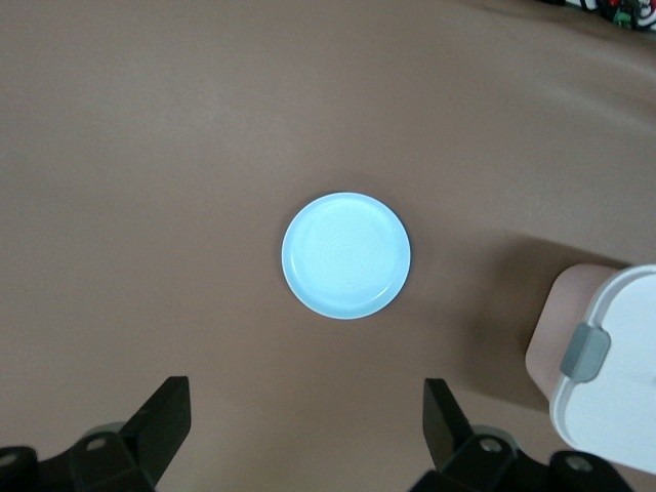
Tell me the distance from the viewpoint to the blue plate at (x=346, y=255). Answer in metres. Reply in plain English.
The camera is 0.588 metres from the blue plate at (x=346, y=255).

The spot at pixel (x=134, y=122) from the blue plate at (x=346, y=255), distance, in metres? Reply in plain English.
Estimated: 0.365 metres.

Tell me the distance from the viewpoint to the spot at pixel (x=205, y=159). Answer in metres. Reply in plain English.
The depth is 0.579 metres.

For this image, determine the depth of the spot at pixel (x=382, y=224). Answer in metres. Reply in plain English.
Approximately 0.576 metres.

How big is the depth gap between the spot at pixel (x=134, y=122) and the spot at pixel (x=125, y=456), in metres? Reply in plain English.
0.474 metres more distance.

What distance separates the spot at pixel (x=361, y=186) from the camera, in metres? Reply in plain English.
Its depth is about 0.579 metres.

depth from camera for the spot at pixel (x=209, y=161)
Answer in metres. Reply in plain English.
0.579 metres, roughly.

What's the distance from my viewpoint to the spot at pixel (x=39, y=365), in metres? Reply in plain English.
Close to 0.638 metres.

